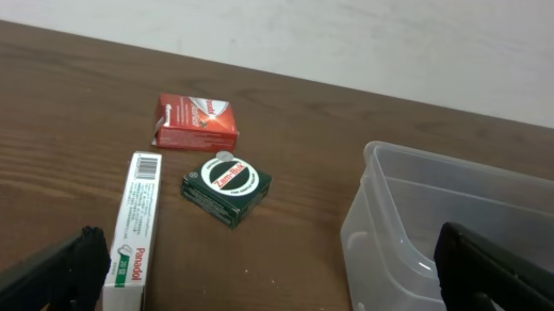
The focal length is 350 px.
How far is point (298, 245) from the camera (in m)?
0.315
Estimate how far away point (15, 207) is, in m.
0.278
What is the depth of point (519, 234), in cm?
35.2
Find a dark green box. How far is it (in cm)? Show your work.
Position in the image: (226, 186)
Opposite edges: (199, 167), (255, 204)
Apparent size = sqrt((255 - 199)^2 + (204 - 167)^2) = 67 px
Physical size: about 6.4 cm
Depth = focal length * physical size / apparent size = 350 * 6.4 / 67 = 33.4 cm
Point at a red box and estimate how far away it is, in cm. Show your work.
Position in the image: (195, 119)
Opposite edges: (157, 119), (235, 128)
Apparent size = sqrt((235 - 157)^2 + (128 - 119)^2) = 79 px
Physical size: about 8.6 cm
Depth = focal length * physical size / apparent size = 350 * 8.6 / 79 = 38.1 cm
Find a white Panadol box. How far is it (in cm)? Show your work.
Position in the image: (134, 230)
Opposite edges: (115, 229), (153, 236)
Apparent size = sqrt((153 - 115)^2 + (236 - 229)^2) = 39 px
Physical size: about 2.5 cm
Depth = focal length * physical size / apparent size = 350 * 2.5 / 39 = 22.4 cm
